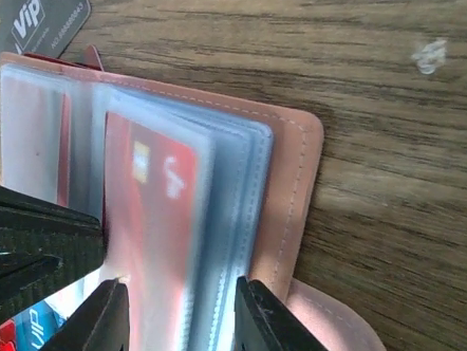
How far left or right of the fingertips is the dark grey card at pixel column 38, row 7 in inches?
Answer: For the fingers to line up with the dark grey card at pixel column 38, row 7, the hand should shift 2.4 in to the left.
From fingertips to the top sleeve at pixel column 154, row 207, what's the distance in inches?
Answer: Distance from the fingertips to the top sleeve at pixel column 154, row 207: 1.1 in.
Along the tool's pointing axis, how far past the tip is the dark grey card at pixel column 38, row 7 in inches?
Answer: The forward distance from the fingertips along the tool axis to the dark grey card at pixel column 38, row 7 is 4.5 in.
